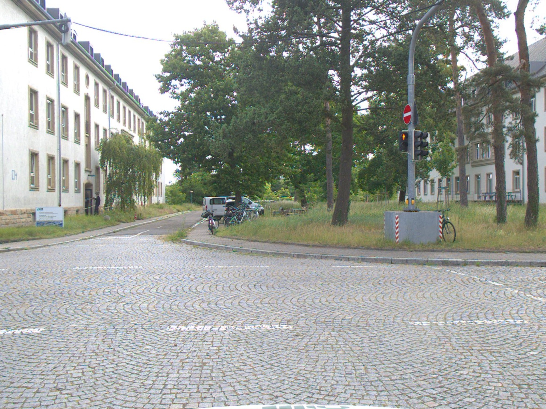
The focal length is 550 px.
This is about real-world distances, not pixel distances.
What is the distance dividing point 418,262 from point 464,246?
91.5 inches

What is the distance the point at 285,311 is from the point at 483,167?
60.4 metres

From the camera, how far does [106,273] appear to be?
11769 mm

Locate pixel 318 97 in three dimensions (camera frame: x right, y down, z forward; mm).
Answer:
(1862, -4190, 22653)

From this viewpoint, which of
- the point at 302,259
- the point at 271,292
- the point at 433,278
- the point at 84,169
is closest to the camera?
the point at 271,292

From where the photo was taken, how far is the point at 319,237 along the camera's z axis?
18612 mm

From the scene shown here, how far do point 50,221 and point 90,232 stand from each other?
98.9 inches

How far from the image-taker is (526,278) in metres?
10.5

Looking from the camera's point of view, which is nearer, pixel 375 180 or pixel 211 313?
pixel 211 313

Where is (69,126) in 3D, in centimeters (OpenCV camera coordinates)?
(-1437, -524, 3896)

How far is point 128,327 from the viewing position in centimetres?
672

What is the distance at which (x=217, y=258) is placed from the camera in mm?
15236

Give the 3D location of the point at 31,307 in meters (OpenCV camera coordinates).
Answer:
(-3.49, 1.43, 8.00)

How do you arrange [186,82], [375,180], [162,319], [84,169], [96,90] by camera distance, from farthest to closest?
[375,180]
[96,90]
[84,169]
[186,82]
[162,319]

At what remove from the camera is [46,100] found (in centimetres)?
3422

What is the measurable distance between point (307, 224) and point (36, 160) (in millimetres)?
17929

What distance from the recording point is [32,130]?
1256 inches

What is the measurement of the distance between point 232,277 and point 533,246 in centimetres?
937

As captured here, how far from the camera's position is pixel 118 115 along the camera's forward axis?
184ft

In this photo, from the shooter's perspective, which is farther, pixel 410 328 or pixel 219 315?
pixel 219 315

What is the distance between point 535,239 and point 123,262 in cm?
1190

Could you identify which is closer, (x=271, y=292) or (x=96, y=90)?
(x=271, y=292)

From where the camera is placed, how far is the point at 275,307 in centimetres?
789
